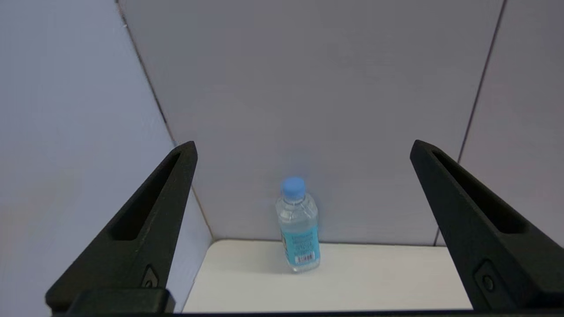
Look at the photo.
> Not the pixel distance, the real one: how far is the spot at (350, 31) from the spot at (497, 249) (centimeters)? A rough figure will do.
28 cm
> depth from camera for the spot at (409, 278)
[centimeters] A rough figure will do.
45 cm
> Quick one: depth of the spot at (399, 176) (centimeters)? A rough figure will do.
41 cm
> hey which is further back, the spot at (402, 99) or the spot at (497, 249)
The spot at (402, 99)
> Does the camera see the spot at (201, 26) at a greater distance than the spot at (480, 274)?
Yes
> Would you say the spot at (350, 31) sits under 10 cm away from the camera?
No
